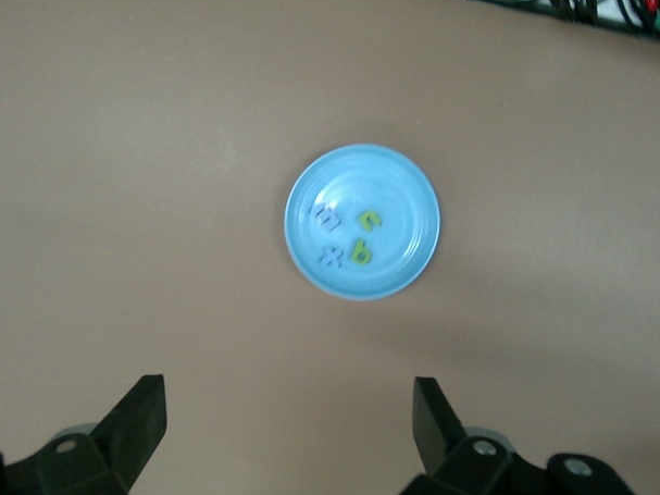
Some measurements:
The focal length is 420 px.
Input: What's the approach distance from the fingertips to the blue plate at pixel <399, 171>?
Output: Around 396 millimetres forward.
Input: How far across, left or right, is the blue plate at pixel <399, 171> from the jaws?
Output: For the blue plate at pixel <399, 171>: 119 millimetres to the right.
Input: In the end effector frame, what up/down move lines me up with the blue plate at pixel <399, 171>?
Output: Offset is 120 millimetres up.
